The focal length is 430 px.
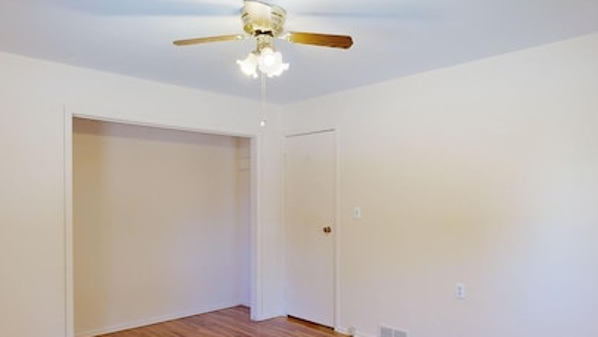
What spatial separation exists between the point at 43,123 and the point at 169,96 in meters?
1.04

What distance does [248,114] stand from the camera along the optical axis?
4.67 metres

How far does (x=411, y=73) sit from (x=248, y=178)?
2445 millimetres

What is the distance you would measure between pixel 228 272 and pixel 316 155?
6.19ft

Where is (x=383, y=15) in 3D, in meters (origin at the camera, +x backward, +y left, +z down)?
(-2.49, -0.48, -0.86)

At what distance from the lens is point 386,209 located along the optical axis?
3.81 m

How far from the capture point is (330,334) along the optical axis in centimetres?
408

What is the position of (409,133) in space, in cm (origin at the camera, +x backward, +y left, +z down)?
(-367, -95, -29)

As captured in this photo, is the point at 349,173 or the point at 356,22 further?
the point at 349,173

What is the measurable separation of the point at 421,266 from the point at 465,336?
634 millimetres

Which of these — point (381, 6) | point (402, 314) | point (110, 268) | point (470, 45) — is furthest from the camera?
point (110, 268)

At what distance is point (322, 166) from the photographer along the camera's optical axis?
14.6 ft

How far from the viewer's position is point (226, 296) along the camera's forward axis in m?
5.19

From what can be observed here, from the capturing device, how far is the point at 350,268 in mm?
4089

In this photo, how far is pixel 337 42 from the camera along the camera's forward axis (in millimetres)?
2154

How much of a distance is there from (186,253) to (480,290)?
319 centimetres

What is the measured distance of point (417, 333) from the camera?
11.5ft

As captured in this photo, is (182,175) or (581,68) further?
(182,175)

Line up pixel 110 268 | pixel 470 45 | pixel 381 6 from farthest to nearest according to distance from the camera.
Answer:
pixel 110 268, pixel 470 45, pixel 381 6

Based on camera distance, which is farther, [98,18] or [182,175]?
[182,175]

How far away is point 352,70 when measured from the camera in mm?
3563

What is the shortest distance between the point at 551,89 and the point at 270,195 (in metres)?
2.90

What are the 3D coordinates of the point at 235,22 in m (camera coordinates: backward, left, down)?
(-2.62, 0.36, -0.84)
